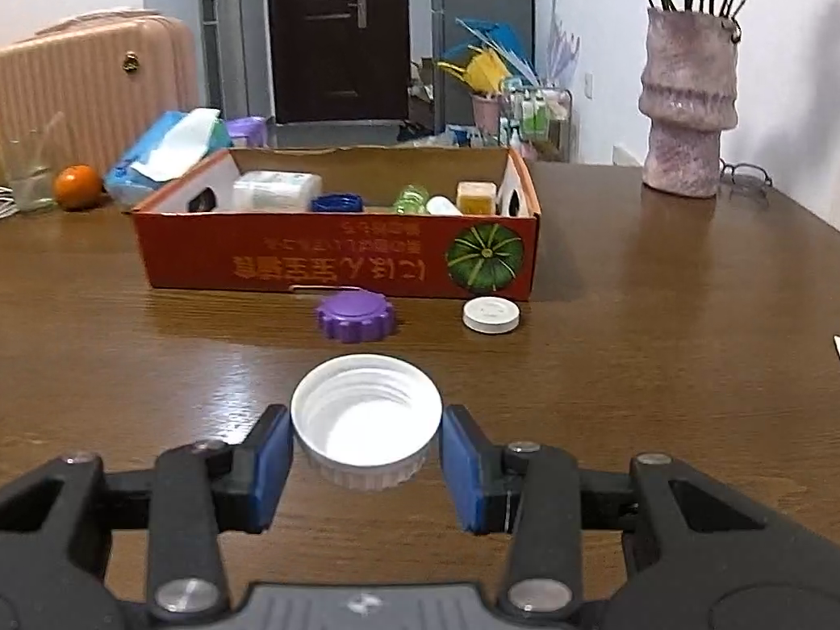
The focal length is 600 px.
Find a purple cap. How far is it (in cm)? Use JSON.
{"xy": [355, 315], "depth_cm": 41.6}
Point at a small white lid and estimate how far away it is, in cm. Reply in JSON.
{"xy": [492, 314], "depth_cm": 42.6}
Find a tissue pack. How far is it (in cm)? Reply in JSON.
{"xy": [164, 156], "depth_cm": 66.5}
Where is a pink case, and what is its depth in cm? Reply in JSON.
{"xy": [91, 84], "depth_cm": 73.1}
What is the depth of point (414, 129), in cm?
440.0
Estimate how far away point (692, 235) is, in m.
0.57
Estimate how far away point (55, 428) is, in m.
0.33
